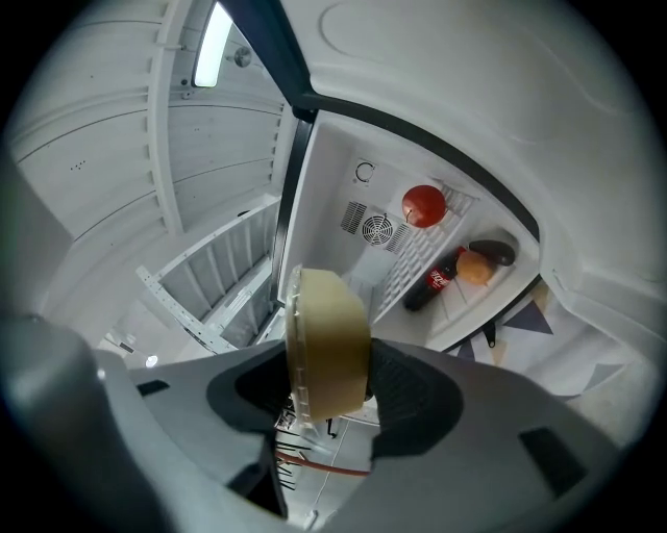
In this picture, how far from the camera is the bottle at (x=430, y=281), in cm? 38.9
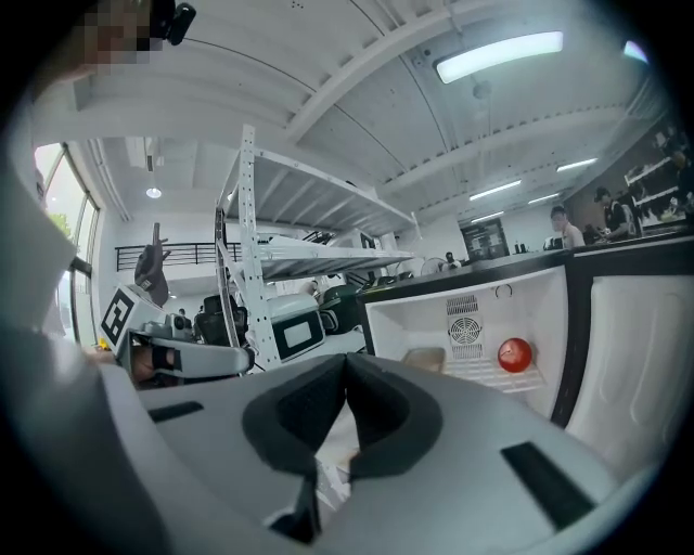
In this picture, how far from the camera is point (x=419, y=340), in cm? 48.0
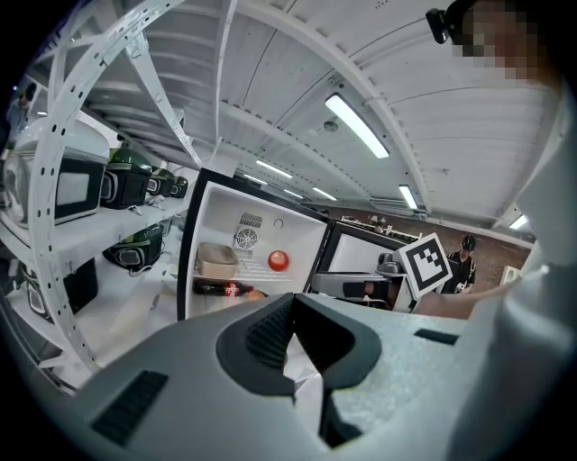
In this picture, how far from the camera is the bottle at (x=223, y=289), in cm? 46.6
